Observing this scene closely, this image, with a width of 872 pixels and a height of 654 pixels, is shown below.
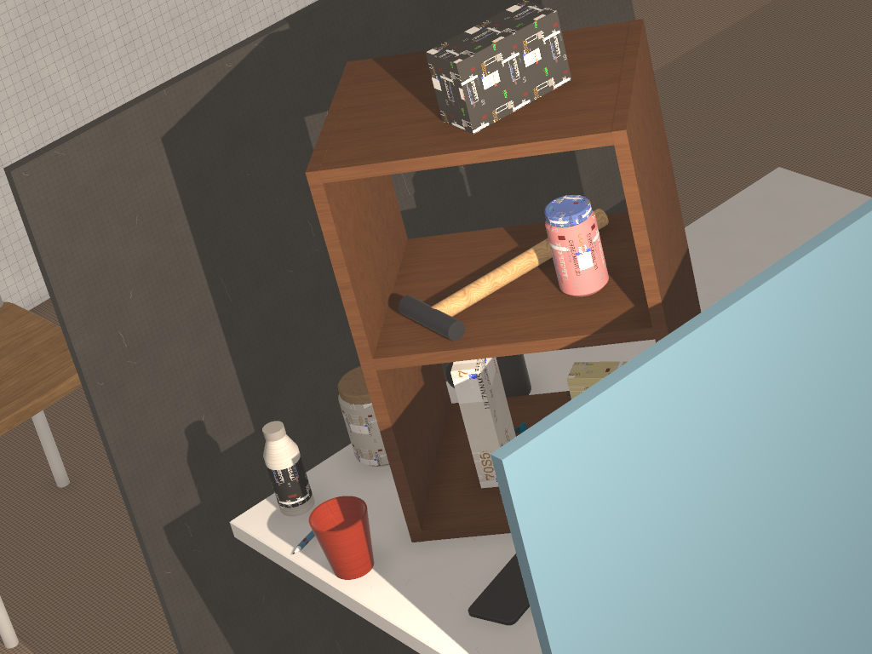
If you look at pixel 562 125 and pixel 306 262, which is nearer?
pixel 562 125

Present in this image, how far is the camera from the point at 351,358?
379.4 centimetres

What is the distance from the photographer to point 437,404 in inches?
132.04

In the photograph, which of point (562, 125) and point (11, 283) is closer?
point (562, 125)

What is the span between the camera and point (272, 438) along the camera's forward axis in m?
3.26

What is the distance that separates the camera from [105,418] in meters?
3.53

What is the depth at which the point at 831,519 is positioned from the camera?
297.3cm

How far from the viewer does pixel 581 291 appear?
3054 millimetres

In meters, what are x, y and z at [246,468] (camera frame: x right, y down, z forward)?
(-0.294, 0.220, 3.725)

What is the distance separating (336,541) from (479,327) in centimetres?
33.9

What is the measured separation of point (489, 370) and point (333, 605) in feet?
2.86

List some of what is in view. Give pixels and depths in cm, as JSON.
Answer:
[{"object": "box", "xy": [499, 65], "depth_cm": 288.9}, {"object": "hammer", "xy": [478, 289], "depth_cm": 309.7}]

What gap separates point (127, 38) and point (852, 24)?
186.4 cm

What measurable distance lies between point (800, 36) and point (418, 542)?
3.33 m

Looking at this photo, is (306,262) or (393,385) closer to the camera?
(393,385)

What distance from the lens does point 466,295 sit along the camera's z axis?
309.0 cm

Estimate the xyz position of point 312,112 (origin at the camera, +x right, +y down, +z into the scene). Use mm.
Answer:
(-186, -322, 3605)

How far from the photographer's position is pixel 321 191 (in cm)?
292.4
